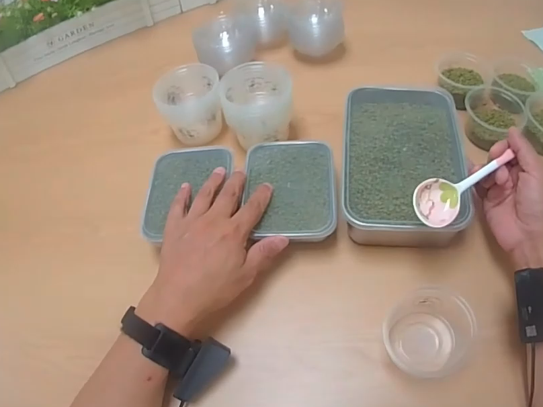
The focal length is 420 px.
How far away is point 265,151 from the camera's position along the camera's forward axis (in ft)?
1.686

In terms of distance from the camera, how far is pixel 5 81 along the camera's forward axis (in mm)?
743

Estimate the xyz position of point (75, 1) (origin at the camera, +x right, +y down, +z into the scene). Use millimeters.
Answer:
(-402, -399, 694)

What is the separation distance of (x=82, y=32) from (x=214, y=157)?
503mm

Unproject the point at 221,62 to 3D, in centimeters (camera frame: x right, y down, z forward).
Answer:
(-8.3, -22.7, 64.1)

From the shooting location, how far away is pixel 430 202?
15.24 inches

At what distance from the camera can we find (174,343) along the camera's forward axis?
0.359 meters

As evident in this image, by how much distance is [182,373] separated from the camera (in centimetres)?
36.8

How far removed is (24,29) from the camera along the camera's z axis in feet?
2.231

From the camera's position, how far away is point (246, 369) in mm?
399

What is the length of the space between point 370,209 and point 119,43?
666 millimetres

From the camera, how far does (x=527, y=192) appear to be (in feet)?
1.175

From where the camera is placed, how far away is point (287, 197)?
49.7 centimetres

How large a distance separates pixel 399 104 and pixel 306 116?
0.159m

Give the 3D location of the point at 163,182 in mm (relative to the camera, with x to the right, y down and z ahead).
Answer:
(-134, -25, 506)
